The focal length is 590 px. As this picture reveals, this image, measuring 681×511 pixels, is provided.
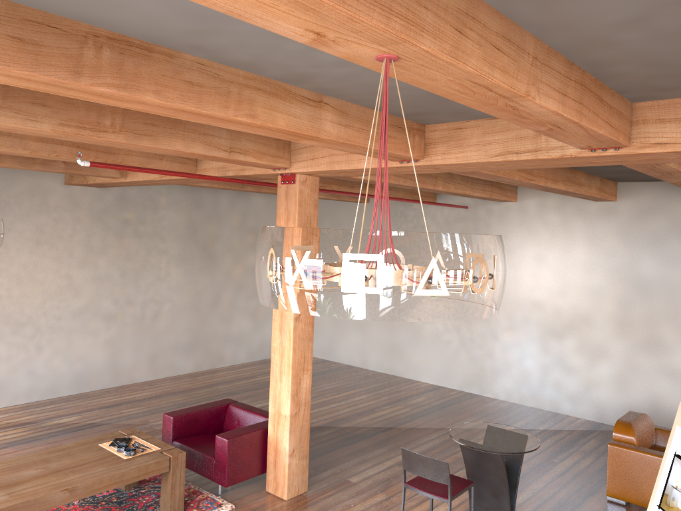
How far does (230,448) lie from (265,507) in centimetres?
61

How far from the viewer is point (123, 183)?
25.5ft

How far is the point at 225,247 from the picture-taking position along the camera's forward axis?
35.3 feet

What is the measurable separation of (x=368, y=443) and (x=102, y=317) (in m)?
4.57

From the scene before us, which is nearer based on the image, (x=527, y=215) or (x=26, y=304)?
(x=26, y=304)

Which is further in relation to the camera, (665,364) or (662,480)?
(665,364)

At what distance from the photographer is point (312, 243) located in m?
1.60

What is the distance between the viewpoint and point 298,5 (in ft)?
5.00

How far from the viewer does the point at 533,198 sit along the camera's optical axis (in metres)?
9.06

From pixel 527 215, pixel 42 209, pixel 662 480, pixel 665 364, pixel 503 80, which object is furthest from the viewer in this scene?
pixel 527 215

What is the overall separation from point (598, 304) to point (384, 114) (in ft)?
24.6

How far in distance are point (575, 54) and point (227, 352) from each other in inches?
366

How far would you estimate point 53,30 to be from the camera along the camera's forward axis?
2407 millimetres

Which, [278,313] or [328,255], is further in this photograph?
[278,313]

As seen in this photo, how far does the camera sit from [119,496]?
18.0ft

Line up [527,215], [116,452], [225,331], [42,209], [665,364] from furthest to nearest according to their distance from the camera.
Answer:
[225,331] → [527,215] → [42,209] → [665,364] → [116,452]

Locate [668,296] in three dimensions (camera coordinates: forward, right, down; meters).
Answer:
(7.80, 4.35, 0.90)

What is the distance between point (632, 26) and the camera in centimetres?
231

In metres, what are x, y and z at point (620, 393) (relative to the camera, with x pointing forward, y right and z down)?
(8.15, 3.88, 2.29)

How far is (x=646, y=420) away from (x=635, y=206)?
3119 millimetres

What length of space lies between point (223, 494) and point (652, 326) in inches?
233

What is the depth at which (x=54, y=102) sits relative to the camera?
12.6ft

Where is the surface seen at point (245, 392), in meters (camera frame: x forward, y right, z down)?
(9.14, -1.48, 2.55)
